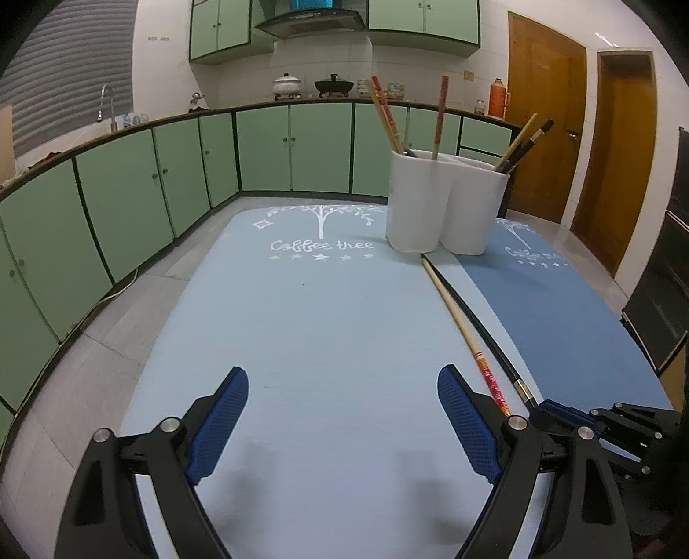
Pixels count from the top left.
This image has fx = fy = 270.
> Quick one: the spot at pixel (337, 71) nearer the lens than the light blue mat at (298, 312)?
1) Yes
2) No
2
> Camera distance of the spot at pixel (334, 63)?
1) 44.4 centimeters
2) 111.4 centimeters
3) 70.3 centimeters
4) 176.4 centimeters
4
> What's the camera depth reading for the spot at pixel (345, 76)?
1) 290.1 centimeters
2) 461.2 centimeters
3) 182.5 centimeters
3
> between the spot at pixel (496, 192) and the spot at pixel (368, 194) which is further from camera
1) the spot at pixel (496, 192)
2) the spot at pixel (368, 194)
2
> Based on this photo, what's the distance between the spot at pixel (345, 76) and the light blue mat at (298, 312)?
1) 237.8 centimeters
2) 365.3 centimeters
1
